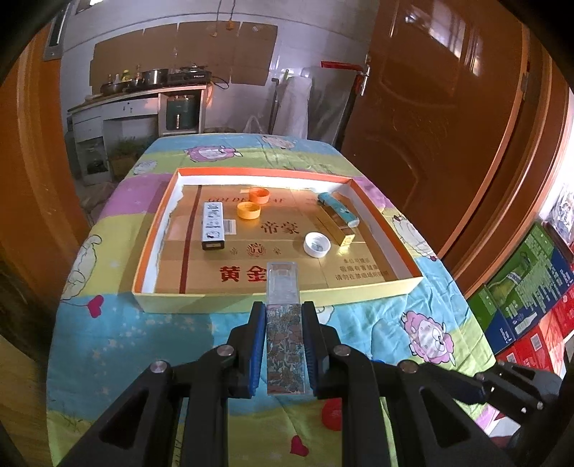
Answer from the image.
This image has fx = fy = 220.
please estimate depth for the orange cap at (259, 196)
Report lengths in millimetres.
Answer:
325 mm.
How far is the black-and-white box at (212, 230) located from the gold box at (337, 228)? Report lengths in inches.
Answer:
6.0 in.
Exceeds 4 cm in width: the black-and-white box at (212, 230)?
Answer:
No.
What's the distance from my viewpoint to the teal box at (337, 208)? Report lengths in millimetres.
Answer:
317 mm.
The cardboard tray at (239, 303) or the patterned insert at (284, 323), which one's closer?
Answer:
The patterned insert.
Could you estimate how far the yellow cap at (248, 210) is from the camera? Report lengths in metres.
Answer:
0.284 m.
